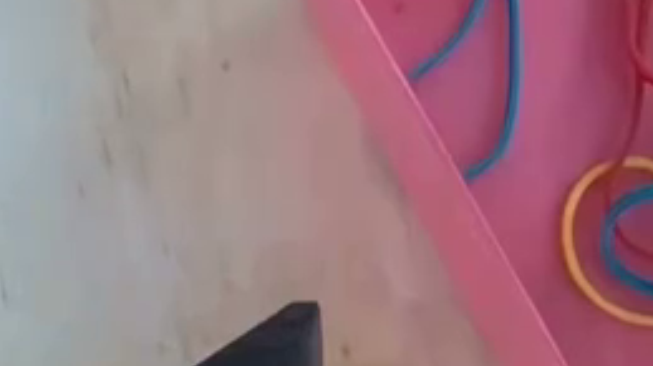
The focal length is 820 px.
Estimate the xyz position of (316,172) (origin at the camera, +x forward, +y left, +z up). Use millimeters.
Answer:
(181, 2, 2)

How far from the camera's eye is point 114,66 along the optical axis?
0.182 metres

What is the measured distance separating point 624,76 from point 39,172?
131 mm

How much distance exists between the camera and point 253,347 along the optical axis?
3.61 inches

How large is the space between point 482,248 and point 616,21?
0.212 ft

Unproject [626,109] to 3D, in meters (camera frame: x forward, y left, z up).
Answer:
(0.186, -0.071, 0.017)

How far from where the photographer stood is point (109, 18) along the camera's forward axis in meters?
0.184

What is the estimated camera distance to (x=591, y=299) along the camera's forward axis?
7.01 inches

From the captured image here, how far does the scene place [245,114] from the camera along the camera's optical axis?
18.2cm

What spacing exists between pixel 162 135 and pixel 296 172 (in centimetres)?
2.9

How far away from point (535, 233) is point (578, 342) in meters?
0.026

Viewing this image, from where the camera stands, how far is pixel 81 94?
0.594 ft

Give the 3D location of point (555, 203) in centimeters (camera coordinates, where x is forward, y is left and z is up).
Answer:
(18.2, -5.2, -0.5)

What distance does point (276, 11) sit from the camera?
18.6 cm

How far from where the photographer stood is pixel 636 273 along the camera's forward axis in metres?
0.179

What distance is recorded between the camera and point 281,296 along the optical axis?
17.6cm

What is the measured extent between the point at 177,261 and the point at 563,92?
0.308 feet
